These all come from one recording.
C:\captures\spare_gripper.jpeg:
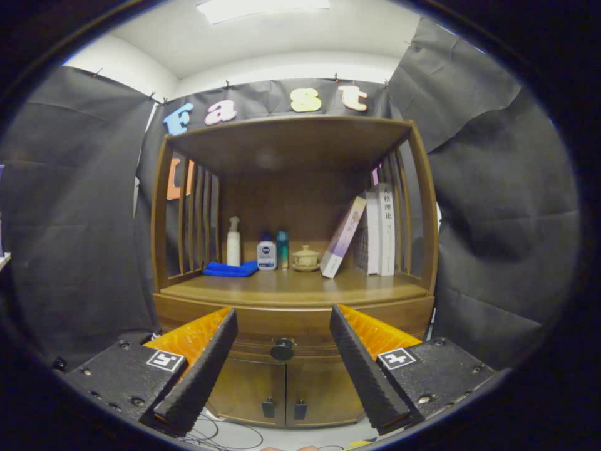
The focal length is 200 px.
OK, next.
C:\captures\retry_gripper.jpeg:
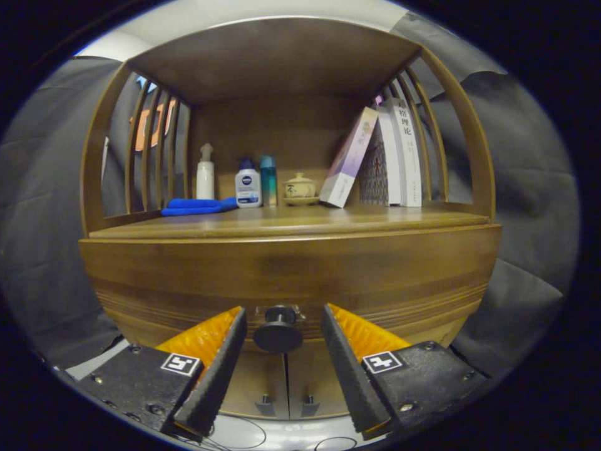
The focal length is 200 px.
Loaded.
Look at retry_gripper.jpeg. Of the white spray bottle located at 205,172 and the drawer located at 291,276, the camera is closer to the drawer.
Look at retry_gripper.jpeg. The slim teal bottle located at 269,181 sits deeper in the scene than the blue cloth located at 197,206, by 0.113 m.
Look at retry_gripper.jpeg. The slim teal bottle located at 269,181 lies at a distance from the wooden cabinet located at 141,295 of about 0.392 m.
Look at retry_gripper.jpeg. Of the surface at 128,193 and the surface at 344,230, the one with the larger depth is the surface at 128,193.
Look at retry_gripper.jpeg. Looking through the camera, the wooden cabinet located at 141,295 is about 0.155 m away.
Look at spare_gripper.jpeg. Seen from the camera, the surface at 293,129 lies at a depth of 0.389 m.
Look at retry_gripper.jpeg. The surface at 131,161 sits 0.236 m from the camera.
